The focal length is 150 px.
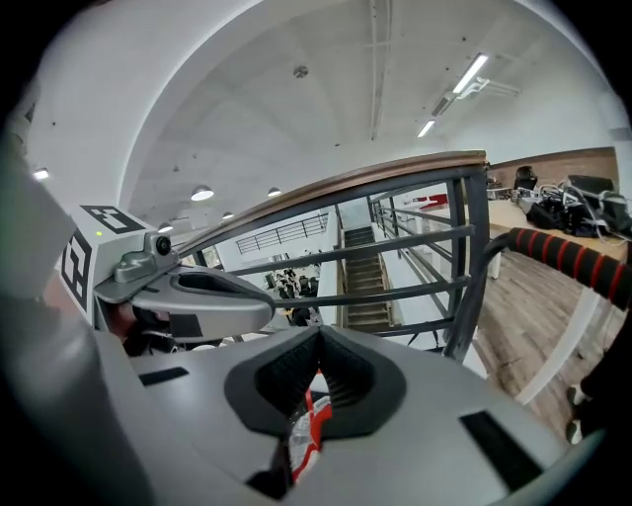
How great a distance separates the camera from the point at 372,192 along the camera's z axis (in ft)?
1.334

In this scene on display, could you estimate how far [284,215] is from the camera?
19.54 inches

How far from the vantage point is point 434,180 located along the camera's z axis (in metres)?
0.344

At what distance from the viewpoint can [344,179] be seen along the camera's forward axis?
401 millimetres

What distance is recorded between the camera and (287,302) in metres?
0.624

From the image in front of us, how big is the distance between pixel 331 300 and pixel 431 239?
409mm

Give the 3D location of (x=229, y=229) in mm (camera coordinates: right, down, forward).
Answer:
(-373, -94, 571)

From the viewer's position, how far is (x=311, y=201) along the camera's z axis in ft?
1.476

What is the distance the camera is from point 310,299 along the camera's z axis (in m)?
0.596

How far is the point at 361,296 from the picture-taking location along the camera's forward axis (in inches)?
20.36

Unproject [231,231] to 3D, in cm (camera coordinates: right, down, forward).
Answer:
(-36.6, -8.6, 57.6)

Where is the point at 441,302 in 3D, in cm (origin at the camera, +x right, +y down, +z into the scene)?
(77.8, 31.9, 74.6)

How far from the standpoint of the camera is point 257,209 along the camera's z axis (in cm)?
50.6

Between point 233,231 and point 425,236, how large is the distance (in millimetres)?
710
